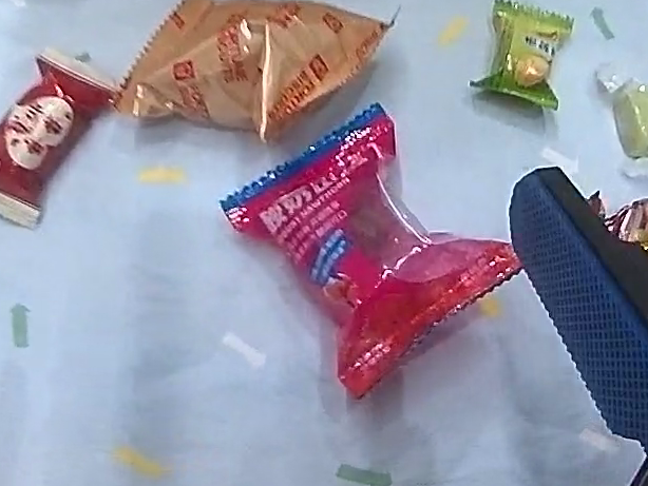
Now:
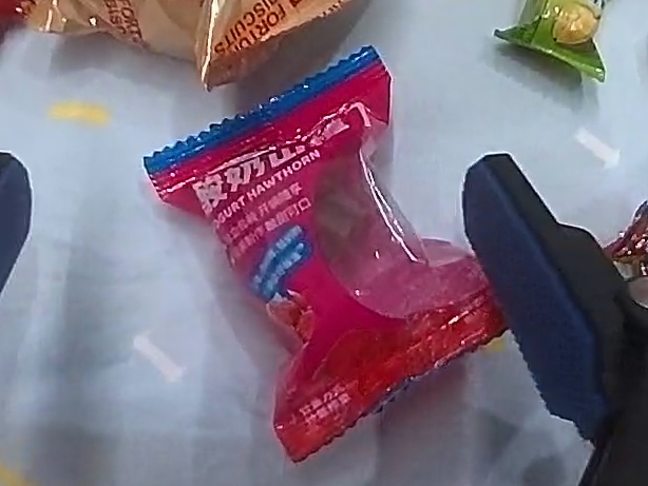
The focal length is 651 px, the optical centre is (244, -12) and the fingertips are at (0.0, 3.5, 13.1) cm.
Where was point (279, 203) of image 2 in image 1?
[325, 216]
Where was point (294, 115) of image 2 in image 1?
[328, 157]
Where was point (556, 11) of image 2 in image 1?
[515, 61]
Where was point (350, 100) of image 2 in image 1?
[367, 142]
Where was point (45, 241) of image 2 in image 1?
[143, 274]
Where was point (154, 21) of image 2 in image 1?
[217, 101]
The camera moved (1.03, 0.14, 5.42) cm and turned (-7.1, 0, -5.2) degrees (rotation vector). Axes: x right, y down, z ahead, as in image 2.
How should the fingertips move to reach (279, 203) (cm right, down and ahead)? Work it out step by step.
Same point in image 1: (325, 216)
Lens distortion: too large to triangulate
Depth ≈ 11.7 cm
Right of the camera ≈ 0.7 cm
Down from the camera ≈ 4.0 cm
From the fingertips = (right, down, depth) - fingertips = (0.7, 4.0, 11.7) - (0.0, 3.5, 13.1) = (0.7, 0.5, -1.4) cm
Would closing now pinch that exact spot? yes
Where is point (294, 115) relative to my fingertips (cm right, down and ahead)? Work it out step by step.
Same point in image 1: (328, 157)
Lens distortion: too large to triangulate
Depth ≈ 13.5 cm
Right of the camera = (x - centre x) · depth / focal length = (294 - 244) · 13.5 / 651 = 1.0 cm
Down from the camera = (y - centre y) · depth / focal length = (115 - (-12)) · 13.5 / 651 = 2.6 cm
From the fingertips = (right, down, depth) - fingertips = (1.0, 2.6, 13.5) - (0.0, 3.5, 13.1) = (1.0, -0.9, 0.4) cm
Would closing now pinch that exact spot? maybe
